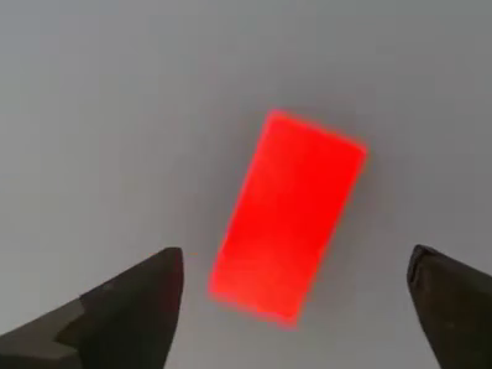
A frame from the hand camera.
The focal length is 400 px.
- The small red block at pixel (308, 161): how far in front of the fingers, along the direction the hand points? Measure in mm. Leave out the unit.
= 12
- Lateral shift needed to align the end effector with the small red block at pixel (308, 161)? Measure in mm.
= right: 3
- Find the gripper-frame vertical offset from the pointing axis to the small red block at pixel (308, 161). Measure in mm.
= up: 28
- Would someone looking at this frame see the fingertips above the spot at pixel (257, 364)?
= yes
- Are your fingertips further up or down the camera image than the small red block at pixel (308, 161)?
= down
